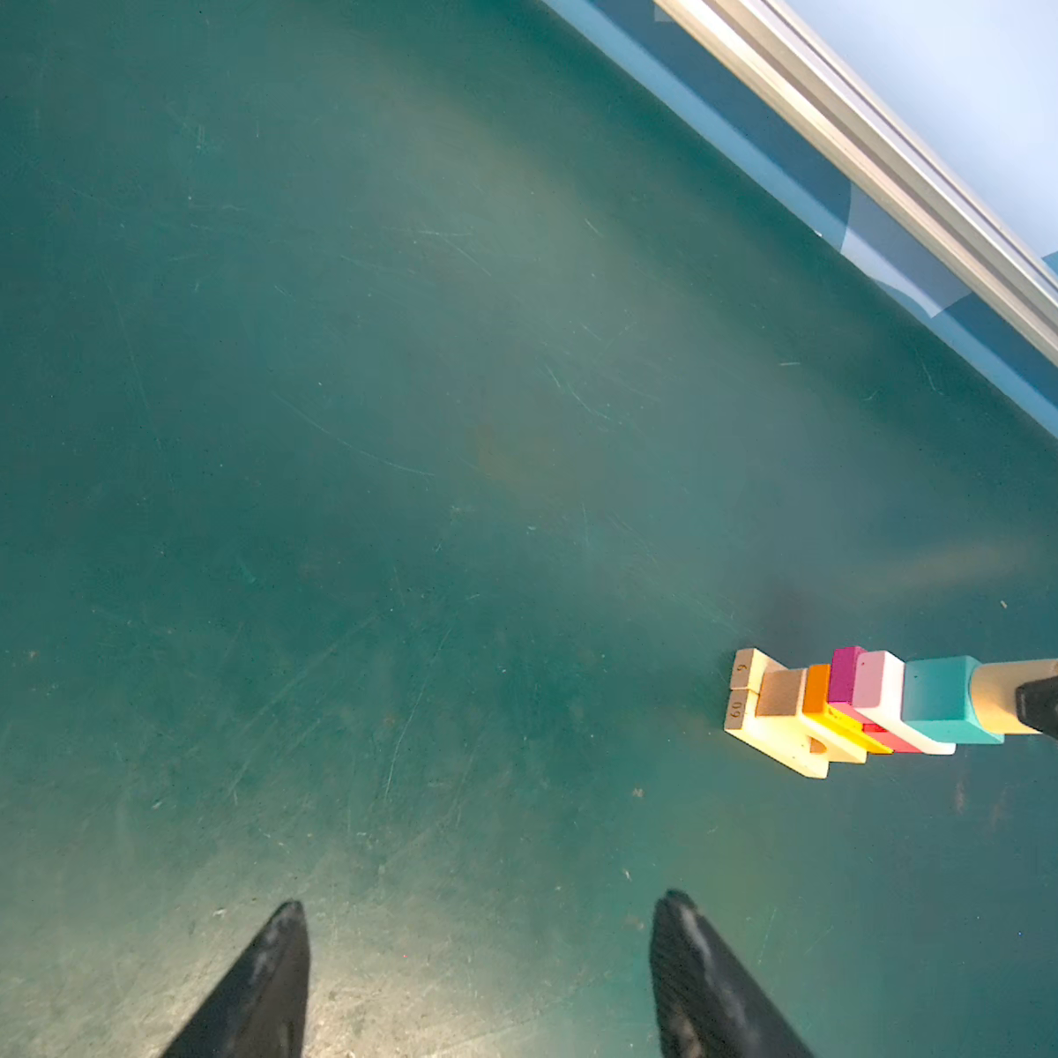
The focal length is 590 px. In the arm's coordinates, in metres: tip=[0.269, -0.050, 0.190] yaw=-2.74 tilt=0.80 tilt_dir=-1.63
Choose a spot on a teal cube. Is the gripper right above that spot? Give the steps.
Teal cube: at (935, 681)
Going straight down, the gripper lands at: (298, 807)
Gap right in the image ≈ 0.270 m
Gap up in the image ≈ 0.048 m
Image right, in the arm's axes = (cos(yaw), sin(yaw)) = (cos(-2.74), sin(-2.74)) = (-0.920, -0.391)
Image up, in the arm's axes = (-sin(yaw), cos(yaw)) = (0.391, -0.920)
Move = gap right · image right + gap up · image up = 0.270 · (-0.920, -0.391) + 0.048 · (0.391, -0.920) = (-0.230, -0.150) m
Target = tip + move = (0.269, -0.050) + (-0.230, -0.150) = (0.039, -0.200) m
Distance to move = √((-0.230)² + (-0.150)²) = 0.275 m
Lined up (within 0.02 m)? 0.275 ≥ 0.02, so no
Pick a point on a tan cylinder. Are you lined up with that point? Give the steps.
Tan cylinder: at (994, 685)
Going straight down, the gripper lands at: (298, 807)
Gap right in the image ≈ 0.272 m
Gap up in the image ≈ 0.045 m
Image right, in the arm's axes = (cos(yaw), sin(yaw)) = (cos(-2.74), sin(-2.74)) = (-0.920, -0.391)
Image up, in the arm's axes = (-sin(yaw), cos(yaw)) = (0.391, -0.920)
Move = gap right · image right + gap up · image up = 0.272 · (-0.920, -0.391) + 0.045 · (0.391, -0.920) = (-0.233, -0.148) m
Target = tip + move = (0.269, -0.050) + (-0.233, -0.148) = (0.036, -0.198) m
Distance to move = √((-0.233)² + (-0.148)²) = 0.276 m
Lined up (within 0.02 m)? 0.276 ≥ 0.02, so no
